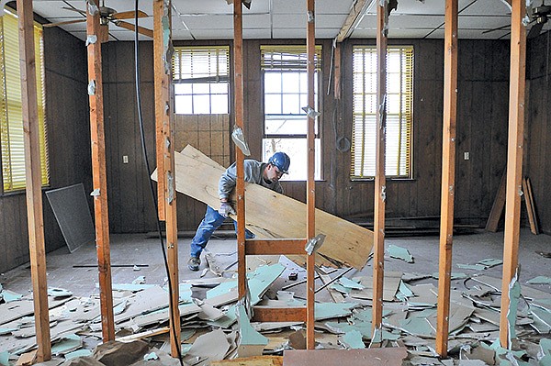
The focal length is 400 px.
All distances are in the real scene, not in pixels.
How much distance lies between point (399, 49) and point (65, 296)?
583cm

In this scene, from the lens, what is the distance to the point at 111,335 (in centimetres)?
242

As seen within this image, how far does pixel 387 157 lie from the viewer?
6.68 meters

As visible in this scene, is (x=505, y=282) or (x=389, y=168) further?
(x=389, y=168)

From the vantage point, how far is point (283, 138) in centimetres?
653

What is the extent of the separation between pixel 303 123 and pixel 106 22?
3358mm

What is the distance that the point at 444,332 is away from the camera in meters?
2.40

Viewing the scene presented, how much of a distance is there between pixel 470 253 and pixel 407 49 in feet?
11.2

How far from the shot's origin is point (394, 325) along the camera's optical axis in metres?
2.92

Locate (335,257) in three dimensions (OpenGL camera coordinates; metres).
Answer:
(0.55, -0.68, -3.66)

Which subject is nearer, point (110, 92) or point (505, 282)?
point (505, 282)

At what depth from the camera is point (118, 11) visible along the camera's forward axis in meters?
5.25

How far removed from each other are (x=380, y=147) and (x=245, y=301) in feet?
4.06

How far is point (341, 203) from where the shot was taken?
660 centimetres

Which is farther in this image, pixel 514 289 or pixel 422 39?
pixel 422 39

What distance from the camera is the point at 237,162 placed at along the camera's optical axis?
2.36m

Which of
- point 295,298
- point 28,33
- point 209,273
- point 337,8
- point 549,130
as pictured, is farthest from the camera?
point 549,130

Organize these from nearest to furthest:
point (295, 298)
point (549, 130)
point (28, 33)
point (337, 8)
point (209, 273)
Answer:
point (28, 33) < point (295, 298) < point (209, 273) < point (337, 8) < point (549, 130)

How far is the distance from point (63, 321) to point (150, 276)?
4.02 ft

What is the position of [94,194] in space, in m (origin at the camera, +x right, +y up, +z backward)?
(-1.04, -0.07, -2.30)

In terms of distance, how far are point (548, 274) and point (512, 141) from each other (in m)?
2.63

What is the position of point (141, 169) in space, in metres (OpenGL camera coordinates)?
(-2.18, 0.22, -6.55)

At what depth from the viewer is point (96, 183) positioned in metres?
2.33
